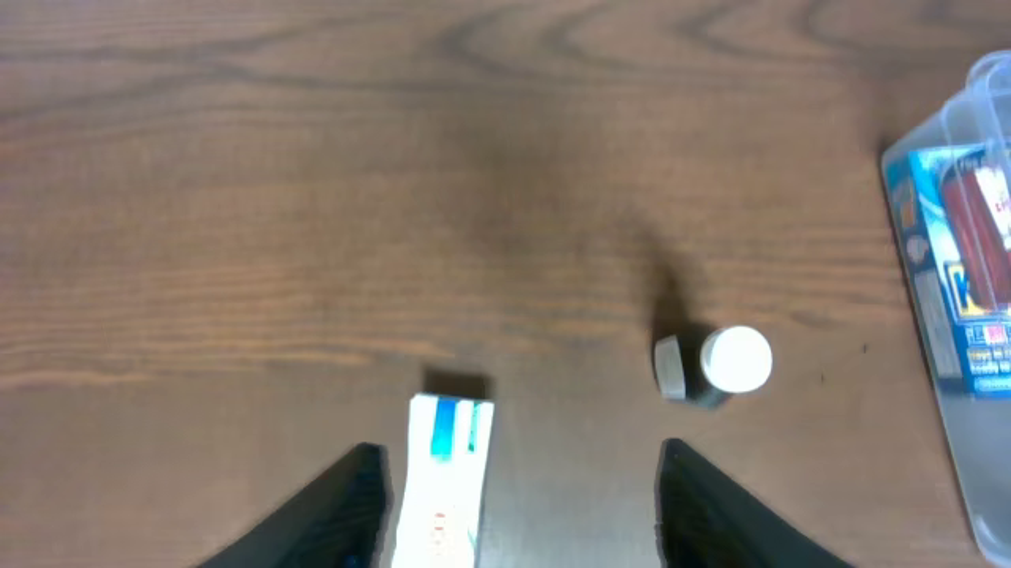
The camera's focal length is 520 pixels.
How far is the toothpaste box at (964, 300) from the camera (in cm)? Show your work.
True size ≈ 16.1 cm
Opposite edges: (941, 148), (979, 394)
Size in pixels = √((979 − 941)² + (394 − 148)²) = 249 px
Depth = focal length × true size / size in pixels = 520 × 16.1 / 249 = 33.6 cm
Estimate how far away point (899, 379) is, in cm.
35.6
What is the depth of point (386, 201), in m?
0.40
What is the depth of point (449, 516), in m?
0.32
